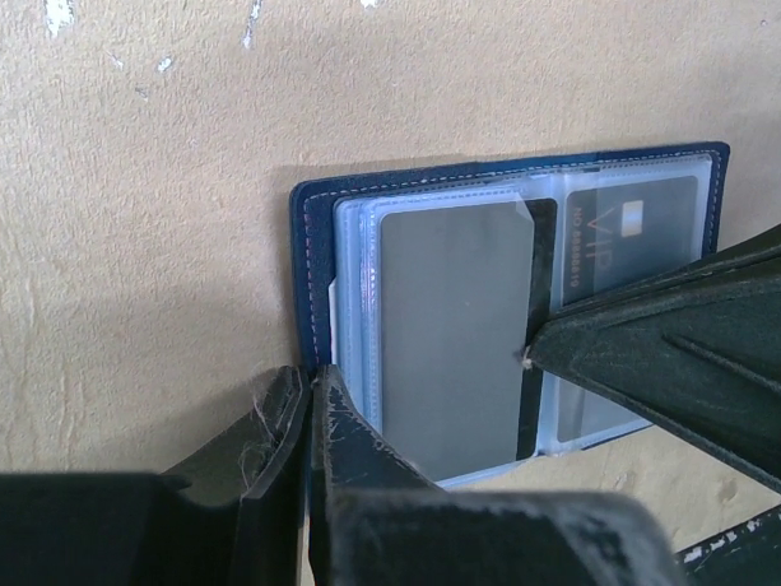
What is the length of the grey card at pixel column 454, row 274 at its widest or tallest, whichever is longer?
8.3 cm
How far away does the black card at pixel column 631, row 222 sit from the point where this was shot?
17.4 cm
